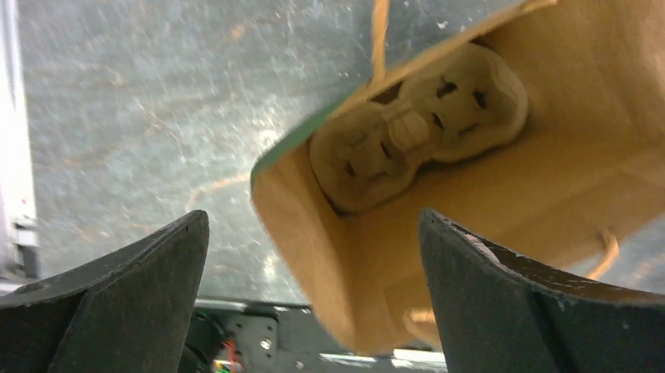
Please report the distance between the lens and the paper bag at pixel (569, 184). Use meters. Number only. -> 0.238
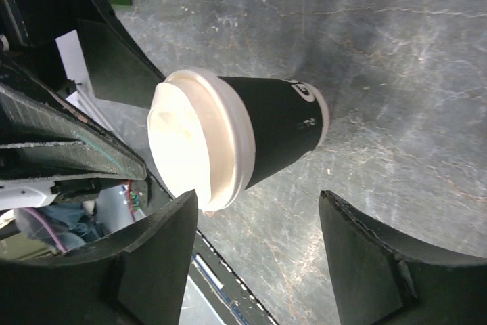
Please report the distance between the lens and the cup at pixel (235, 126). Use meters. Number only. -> 0.151
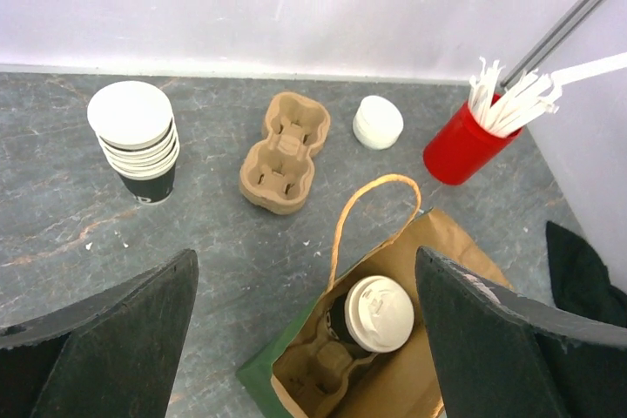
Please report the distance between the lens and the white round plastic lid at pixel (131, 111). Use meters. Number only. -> 0.423
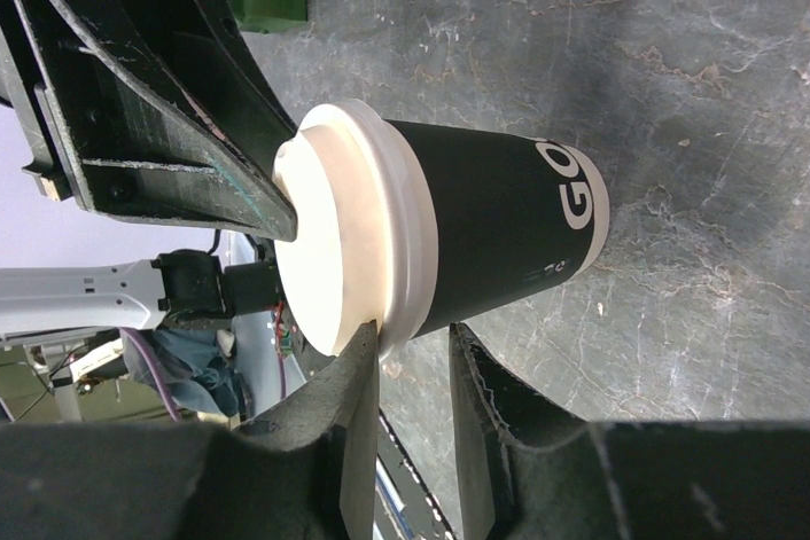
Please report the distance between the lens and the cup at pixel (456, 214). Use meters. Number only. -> 0.146
